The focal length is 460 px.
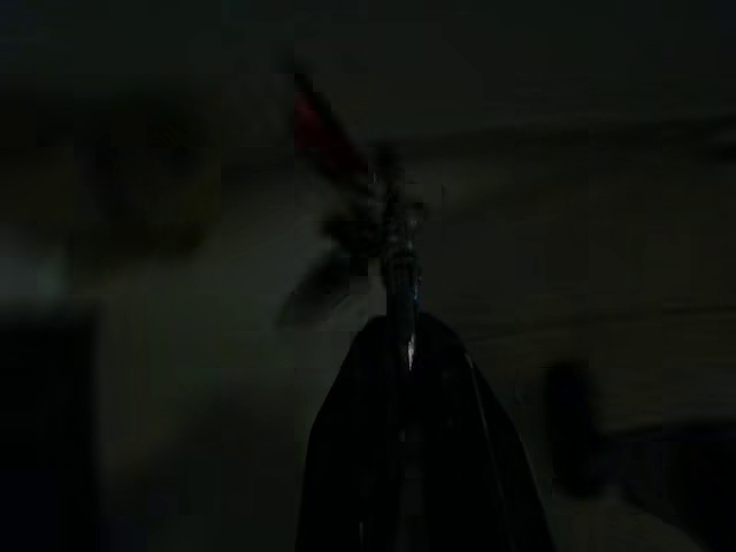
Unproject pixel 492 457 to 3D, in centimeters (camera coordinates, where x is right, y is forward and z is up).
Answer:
(1.8, 6.7, -2.6)

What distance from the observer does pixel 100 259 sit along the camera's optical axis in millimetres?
726

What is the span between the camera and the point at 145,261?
2.543 ft

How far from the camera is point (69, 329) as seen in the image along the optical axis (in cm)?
71.6

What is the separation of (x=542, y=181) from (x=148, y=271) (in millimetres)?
690

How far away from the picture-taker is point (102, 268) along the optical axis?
0.747 m

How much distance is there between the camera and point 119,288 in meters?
0.776

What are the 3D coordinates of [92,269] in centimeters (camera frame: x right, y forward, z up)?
(-45.2, 74.5, 1.9)

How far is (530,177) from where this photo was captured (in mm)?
789

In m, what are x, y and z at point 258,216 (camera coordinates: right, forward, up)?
(-0.185, 0.766, 0.107)

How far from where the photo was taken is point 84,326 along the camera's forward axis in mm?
743

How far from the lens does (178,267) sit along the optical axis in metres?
0.775

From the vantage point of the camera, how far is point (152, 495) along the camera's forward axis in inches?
29.76
